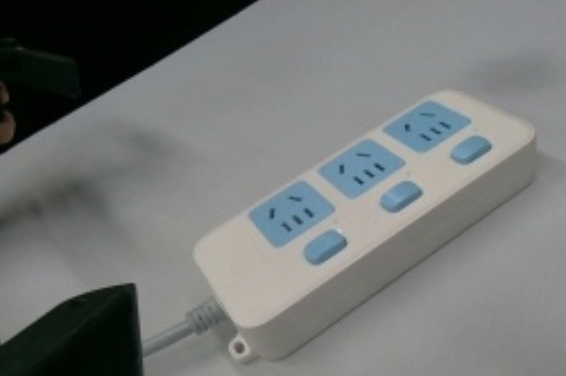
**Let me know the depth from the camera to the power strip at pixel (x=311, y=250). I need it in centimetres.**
21.5

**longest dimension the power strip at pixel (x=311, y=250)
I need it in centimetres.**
16.3

